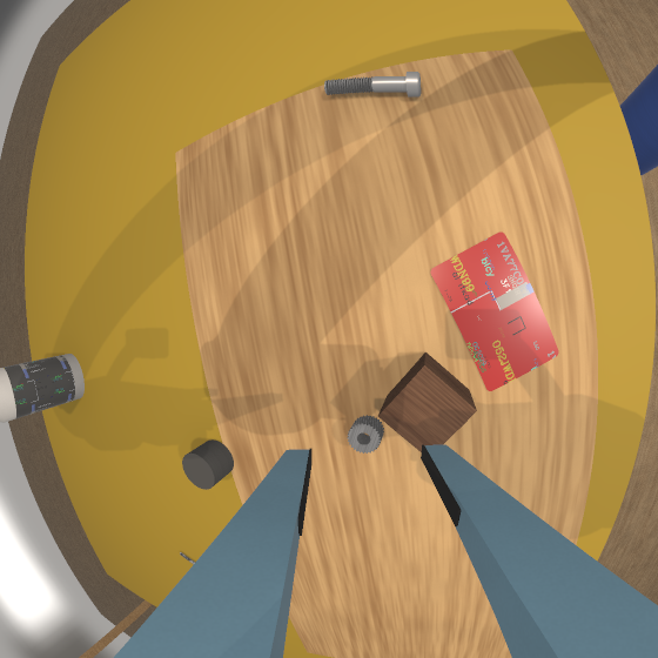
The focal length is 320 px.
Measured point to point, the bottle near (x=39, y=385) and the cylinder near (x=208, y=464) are 242 mm apart.
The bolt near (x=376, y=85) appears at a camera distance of 168 mm.
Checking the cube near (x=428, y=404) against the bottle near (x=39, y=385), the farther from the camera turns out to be the bottle.
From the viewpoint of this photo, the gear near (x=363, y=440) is 204 mm away.
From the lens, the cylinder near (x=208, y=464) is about 224 mm away.
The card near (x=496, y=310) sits 177 mm from the camera.
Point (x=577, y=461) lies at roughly 166 mm from the camera.
